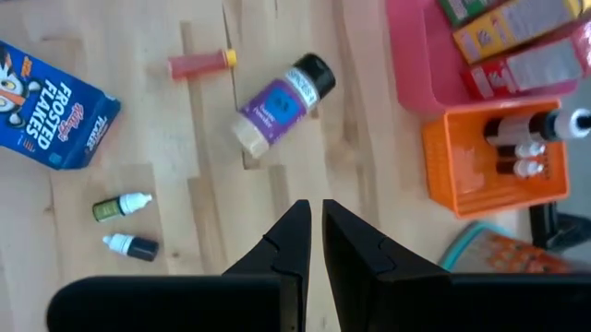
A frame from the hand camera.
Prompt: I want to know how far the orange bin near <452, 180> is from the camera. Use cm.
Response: about 30.3 cm

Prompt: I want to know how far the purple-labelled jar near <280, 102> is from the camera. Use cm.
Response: about 27.1 cm

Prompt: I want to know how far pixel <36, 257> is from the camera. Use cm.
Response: about 27.0 cm

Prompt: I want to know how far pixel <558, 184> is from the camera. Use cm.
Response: about 33.8 cm

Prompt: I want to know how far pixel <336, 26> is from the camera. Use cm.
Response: about 33.3 cm

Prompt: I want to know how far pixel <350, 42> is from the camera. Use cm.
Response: about 33.6 cm

